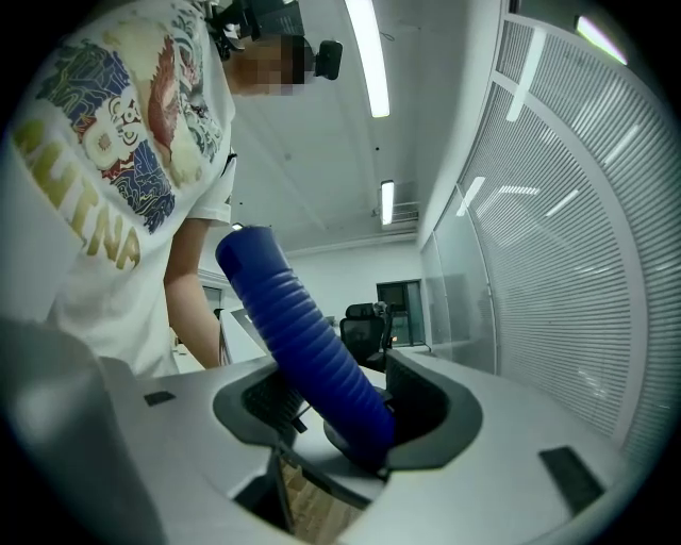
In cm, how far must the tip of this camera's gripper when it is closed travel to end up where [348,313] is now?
181.1

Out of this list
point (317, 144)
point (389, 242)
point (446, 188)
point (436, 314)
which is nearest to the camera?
point (446, 188)

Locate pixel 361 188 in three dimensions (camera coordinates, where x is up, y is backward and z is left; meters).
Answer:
(1.850, -3.430, -0.407)

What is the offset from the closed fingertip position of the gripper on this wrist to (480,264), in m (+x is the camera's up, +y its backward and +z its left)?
(0.107, -1.312, -1.485)

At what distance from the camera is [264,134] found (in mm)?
1956

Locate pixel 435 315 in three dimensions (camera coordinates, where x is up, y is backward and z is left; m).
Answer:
(-0.991, -3.090, -1.980)

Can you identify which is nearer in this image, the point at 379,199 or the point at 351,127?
the point at 351,127

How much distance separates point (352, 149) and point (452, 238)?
226.5cm

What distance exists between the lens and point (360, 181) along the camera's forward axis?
3211mm

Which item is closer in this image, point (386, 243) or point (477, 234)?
point (477, 234)

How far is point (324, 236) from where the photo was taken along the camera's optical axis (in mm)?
4867

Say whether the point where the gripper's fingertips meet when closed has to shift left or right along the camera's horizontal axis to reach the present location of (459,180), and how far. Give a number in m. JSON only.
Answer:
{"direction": "right", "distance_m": 1.402}

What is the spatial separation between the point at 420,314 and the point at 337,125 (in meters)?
4.669

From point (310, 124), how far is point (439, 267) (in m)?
3.295

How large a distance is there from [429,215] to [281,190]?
10.368 ft

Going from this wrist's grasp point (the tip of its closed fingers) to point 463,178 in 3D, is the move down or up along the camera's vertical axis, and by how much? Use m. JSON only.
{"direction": "up", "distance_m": 1.117}

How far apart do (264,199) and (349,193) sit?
2.003 metres

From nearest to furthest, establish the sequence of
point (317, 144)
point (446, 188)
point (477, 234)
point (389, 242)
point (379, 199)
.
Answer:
point (477, 234)
point (446, 188)
point (317, 144)
point (379, 199)
point (389, 242)

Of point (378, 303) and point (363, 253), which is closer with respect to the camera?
point (378, 303)

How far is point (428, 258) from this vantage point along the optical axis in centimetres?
342.5

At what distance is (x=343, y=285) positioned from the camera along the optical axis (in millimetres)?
4539

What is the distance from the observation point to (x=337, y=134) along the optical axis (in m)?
2.167

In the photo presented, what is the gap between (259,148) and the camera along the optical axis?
2122mm

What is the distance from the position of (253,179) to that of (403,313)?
4876 millimetres

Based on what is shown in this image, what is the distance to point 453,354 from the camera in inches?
82.77

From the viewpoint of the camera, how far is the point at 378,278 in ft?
14.425

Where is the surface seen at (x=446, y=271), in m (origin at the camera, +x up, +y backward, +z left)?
(-0.041, -2.438, -1.741)
